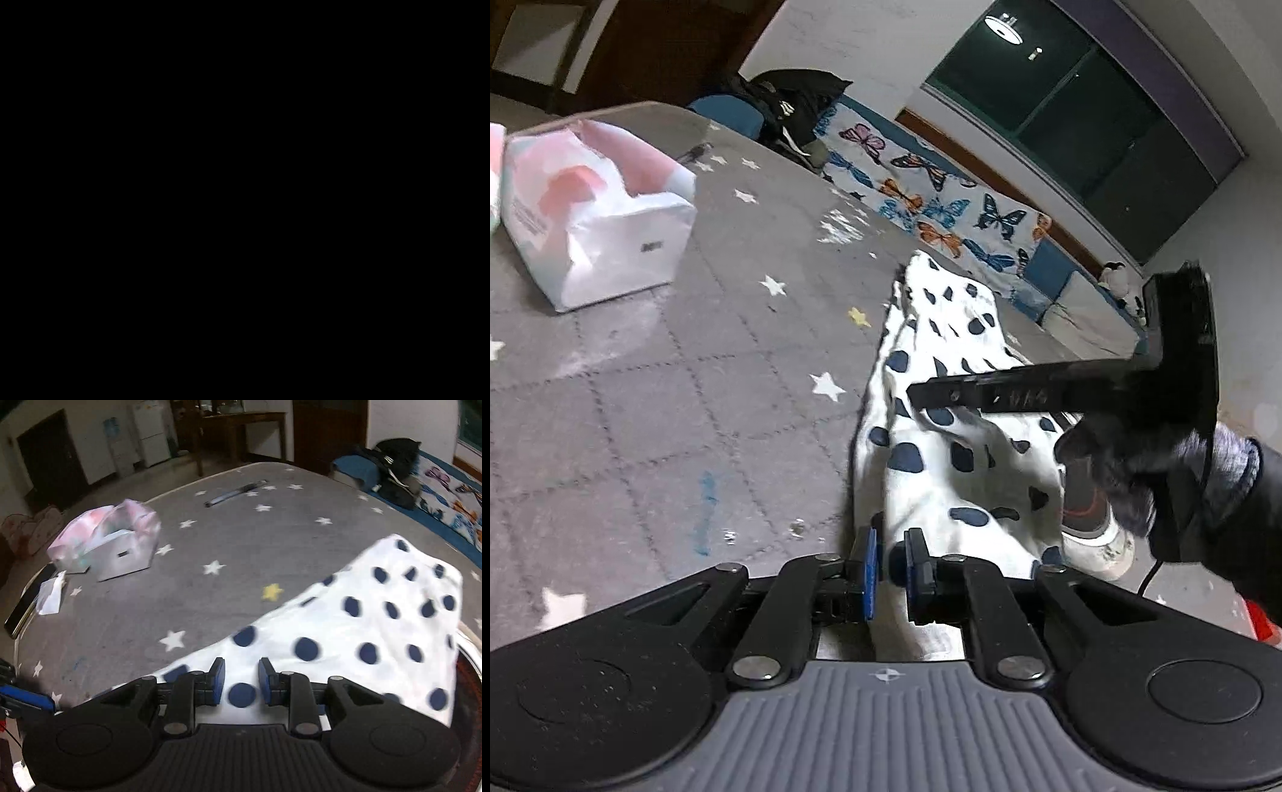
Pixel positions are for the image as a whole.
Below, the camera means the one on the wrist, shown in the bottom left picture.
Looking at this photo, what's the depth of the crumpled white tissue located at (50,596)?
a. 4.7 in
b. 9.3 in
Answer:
b.
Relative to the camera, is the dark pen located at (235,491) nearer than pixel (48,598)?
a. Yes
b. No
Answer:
b.
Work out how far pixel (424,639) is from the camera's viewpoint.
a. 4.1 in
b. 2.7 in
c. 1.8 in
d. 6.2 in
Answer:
d.
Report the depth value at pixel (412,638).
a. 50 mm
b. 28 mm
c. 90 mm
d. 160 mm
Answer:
d.
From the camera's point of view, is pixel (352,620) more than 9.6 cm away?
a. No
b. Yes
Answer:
b.
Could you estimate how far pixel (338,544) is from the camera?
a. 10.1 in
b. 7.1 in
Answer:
a.
